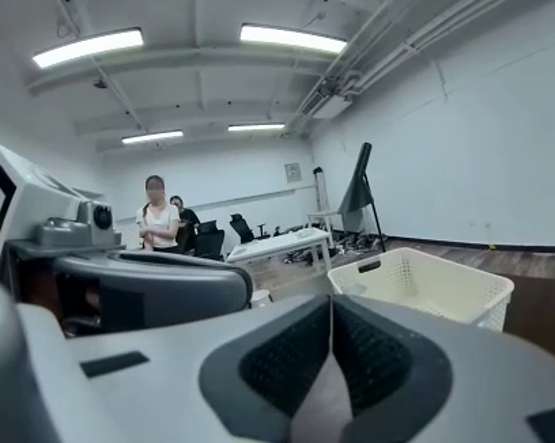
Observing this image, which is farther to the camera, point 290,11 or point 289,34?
point 290,11

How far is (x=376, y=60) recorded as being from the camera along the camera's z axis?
2.426 meters

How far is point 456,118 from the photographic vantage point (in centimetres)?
172.3

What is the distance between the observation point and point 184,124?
405.1 centimetres

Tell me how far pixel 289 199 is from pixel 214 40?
408.3 cm

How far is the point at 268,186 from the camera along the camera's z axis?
551.2 centimetres

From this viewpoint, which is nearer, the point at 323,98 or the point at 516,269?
the point at 516,269

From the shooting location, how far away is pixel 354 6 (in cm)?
167.5

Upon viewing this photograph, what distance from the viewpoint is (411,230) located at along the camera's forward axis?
2.948 metres

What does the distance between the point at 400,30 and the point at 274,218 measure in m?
4.913

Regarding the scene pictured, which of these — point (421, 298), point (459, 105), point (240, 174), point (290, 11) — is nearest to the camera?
point (421, 298)

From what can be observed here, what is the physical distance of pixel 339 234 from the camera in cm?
478.1

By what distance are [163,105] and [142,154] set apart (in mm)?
1602

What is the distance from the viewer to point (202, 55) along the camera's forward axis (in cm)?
247.5

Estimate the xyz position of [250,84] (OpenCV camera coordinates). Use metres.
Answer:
(-0.623, -2.561, 3.478)

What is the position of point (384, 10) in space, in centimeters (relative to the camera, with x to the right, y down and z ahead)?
(123.1, -280.3, 160.6)

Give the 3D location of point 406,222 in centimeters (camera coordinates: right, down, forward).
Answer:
(214.9, 5.9, 302.6)

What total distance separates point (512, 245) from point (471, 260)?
55.0 centimetres

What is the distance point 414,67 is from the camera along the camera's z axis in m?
2.049

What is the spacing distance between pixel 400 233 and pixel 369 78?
105.55 inches

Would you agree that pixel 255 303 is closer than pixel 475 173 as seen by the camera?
Yes

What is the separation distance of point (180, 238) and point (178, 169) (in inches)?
120.94

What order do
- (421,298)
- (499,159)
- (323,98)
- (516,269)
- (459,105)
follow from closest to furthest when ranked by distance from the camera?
(421,298) < (516,269) < (499,159) < (459,105) < (323,98)
